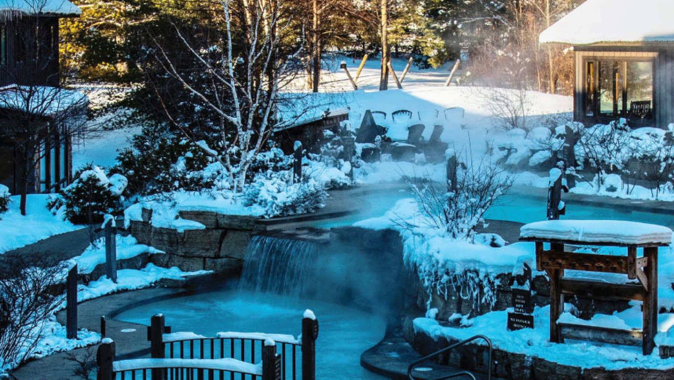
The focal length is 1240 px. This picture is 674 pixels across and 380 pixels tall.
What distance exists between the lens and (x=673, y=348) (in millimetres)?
14708

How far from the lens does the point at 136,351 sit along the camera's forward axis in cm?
1805

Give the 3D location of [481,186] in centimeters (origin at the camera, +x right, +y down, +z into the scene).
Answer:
(244, -5, 2102)

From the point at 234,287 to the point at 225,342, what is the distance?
20.9 ft

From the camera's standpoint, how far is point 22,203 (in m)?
29.3

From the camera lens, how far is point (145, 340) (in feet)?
61.8

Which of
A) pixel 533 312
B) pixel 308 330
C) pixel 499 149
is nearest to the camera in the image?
pixel 308 330

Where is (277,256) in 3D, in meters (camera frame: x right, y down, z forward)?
(-1.11, 1.25, 23.26)

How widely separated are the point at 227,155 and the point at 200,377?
1563cm

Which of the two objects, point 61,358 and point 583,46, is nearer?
point 61,358

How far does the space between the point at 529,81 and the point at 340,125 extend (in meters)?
17.6

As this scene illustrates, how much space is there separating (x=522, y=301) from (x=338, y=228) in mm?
7492

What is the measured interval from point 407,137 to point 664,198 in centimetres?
1220

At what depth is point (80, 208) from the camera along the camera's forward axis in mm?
29523

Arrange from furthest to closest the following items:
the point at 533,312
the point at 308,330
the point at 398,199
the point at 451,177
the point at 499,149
the point at 499,149, the point at 398,199, the point at 451,177, the point at 533,312, the point at 308,330

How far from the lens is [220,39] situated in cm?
3462

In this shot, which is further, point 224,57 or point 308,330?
point 224,57

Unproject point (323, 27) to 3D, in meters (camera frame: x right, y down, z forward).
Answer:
(-0.57, -6.56, 50.74)

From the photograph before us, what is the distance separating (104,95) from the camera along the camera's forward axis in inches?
1850

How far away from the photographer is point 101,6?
48188mm

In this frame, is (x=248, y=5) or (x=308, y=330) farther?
(x=248, y=5)

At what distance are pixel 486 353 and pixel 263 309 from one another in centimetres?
725

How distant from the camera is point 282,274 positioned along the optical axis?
23013 mm
